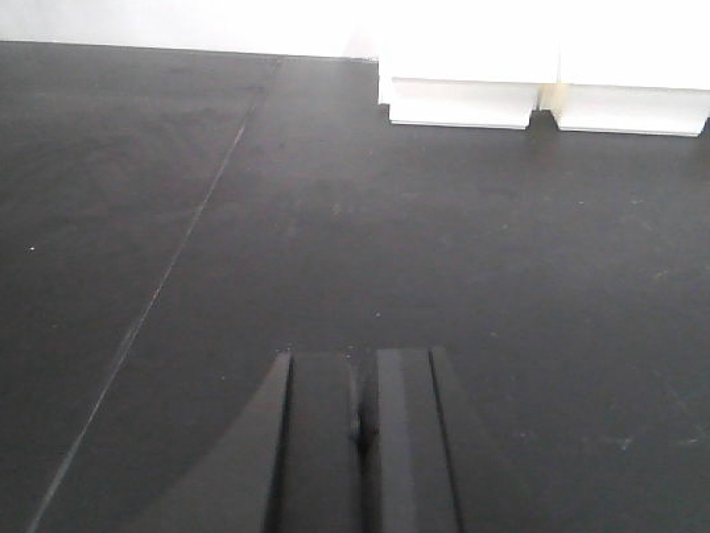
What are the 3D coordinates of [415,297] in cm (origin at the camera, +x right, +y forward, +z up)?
(3.6, 38.5, -1.8)

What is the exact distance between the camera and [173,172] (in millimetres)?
512

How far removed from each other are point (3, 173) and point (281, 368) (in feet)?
1.576

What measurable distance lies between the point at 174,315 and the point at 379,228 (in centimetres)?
15.2

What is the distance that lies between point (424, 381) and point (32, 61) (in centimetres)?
77.0

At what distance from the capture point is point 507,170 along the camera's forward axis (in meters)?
0.530

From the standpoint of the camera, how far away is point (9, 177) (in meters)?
0.497

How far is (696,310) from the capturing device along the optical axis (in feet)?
1.266

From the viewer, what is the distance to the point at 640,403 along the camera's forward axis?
323 mm

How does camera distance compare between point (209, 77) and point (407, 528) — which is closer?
point (407, 528)

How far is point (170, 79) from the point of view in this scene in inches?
27.26

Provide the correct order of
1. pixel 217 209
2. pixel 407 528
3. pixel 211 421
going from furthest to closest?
1. pixel 217 209
2. pixel 211 421
3. pixel 407 528

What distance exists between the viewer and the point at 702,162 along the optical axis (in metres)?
0.552

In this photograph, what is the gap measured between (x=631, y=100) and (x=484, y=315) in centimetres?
31.9

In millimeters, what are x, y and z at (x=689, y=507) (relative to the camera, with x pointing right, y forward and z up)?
(138, 276, -99)

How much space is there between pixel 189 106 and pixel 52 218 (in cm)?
22.4

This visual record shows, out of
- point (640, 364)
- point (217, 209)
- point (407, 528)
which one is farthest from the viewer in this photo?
point (217, 209)

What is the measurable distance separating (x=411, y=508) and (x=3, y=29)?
900mm

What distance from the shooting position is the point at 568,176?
1.719 ft

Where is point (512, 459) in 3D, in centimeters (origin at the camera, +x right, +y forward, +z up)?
(6.9, 29.2, -8.5)

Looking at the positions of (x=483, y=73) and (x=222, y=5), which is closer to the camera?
(x=483, y=73)

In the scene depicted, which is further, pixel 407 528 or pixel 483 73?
pixel 483 73

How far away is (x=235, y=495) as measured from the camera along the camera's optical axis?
77 millimetres
